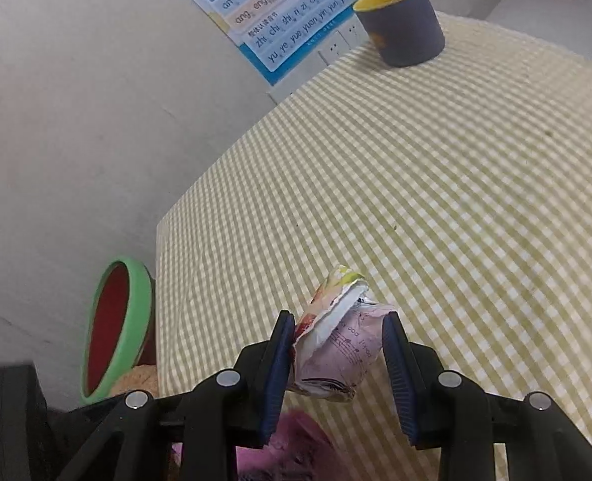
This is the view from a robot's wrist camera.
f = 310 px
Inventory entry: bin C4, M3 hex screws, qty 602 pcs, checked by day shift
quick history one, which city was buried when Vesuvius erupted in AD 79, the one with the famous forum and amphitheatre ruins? That was Pompeii.
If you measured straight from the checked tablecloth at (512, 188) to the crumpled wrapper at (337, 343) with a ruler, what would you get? Roughly 157 mm in a straight line.
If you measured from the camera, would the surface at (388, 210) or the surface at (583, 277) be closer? Going with the surface at (583, 277).
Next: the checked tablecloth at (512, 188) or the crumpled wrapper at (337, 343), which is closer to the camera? The crumpled wrapper, I think.
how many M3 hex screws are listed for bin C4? Bin C4 lists 602 pcs of M3 hex screws.
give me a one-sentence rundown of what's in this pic A black two-finger gripper is at a crumpled wrapper over a checked cloth, with a pink object below, a green-rimmed red item to the left, and a dark cup and a printed chart at the top.
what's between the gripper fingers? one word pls Wrapper
